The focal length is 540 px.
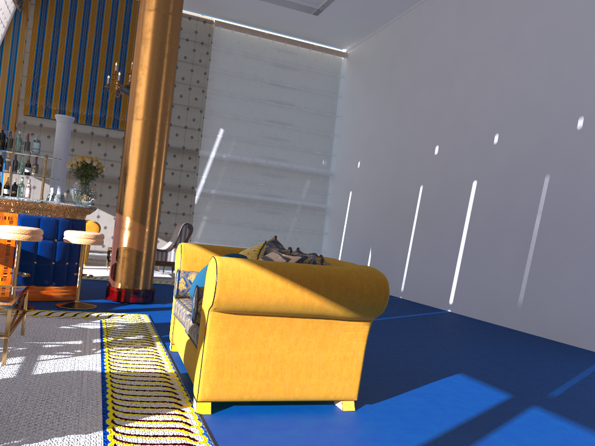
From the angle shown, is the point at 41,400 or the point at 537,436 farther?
the point at 537,436

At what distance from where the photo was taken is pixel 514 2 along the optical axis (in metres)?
8.12

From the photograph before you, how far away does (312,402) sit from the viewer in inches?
126

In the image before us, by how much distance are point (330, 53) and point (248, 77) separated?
2280 millimetres

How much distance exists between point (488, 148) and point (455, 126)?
104cm

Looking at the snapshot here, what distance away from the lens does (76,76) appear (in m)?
11.7

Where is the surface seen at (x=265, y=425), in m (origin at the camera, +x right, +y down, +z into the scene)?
(-0.17, 1.04, 2.74)

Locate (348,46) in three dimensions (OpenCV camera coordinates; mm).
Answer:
(1277, -4448, 13610)

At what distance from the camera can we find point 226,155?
1281cm

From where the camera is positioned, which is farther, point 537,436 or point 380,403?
point 380,403

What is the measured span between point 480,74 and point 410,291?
397 centimetres

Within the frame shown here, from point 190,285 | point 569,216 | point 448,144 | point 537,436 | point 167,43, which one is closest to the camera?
point 537,436

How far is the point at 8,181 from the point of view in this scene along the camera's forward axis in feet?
22.1

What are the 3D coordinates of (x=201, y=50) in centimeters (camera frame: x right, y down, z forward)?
(-225, -405, 1272)

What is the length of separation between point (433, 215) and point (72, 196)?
6.00m

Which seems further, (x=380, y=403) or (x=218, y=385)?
(x=380, y=403)

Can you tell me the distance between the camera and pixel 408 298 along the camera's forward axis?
32.6 ft

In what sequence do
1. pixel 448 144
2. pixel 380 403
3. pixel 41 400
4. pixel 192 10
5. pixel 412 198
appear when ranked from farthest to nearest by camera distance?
1. pixel 192 10
2. pixel 412 198
3. pixel 448 144
4. pixel 380 403
5. pixel 41 400

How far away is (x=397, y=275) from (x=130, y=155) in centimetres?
595

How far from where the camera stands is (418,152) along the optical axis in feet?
33.5

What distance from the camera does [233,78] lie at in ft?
42.1

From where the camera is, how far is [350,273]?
2954 millimetres

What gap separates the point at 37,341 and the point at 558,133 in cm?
648
